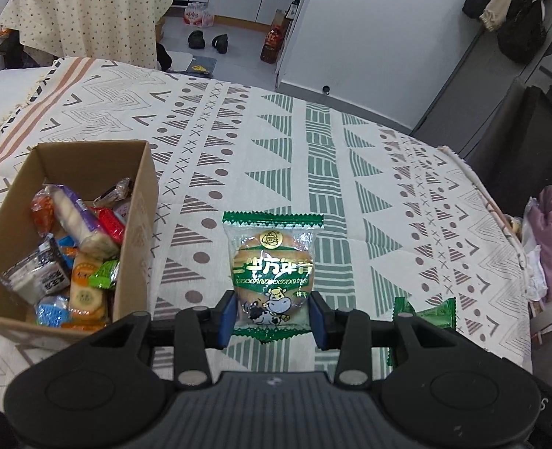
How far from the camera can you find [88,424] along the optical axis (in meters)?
0.035

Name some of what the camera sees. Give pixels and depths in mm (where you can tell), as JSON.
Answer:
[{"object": "patterned cloth", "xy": [350, 162], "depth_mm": 494}, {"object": "green wrapper", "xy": [435, 312]}, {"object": "cardboard box", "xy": [137, 221], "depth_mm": 218}]

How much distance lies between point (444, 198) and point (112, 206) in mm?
612

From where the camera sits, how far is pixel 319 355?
0.274 meters

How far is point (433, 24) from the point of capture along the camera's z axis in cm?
101.5

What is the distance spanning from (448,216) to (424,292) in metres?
0.215

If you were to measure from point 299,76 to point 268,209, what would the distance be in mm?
1369

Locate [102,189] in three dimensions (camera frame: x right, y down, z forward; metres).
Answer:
(-0.216, -0.045, 0.292)

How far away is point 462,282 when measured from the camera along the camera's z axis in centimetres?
40.1

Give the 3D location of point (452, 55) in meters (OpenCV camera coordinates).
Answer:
(1.038, -1.000, 1.137)

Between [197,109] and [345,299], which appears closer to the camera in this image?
[345,299]

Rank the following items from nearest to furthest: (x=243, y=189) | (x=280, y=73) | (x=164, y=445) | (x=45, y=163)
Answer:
(x=164, y=445) → (x=45, y=163) → (x=243, y=189) → (x=280, y=73)

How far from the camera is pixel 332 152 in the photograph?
497 mm

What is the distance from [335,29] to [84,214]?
1488 millimetres

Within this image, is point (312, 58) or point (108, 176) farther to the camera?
point (312, 58)

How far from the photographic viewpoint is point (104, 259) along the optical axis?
23.6cm

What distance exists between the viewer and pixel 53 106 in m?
0.397

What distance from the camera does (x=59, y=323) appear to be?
18.6 cm
